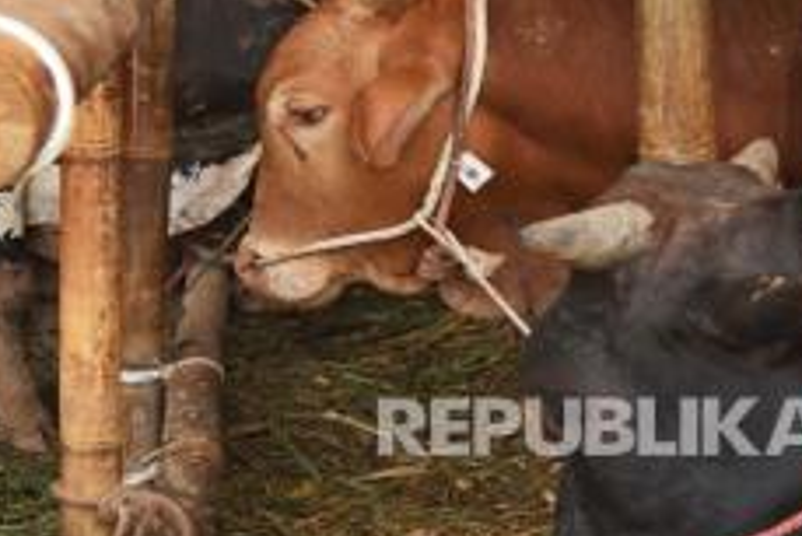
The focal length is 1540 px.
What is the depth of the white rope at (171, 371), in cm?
374.4
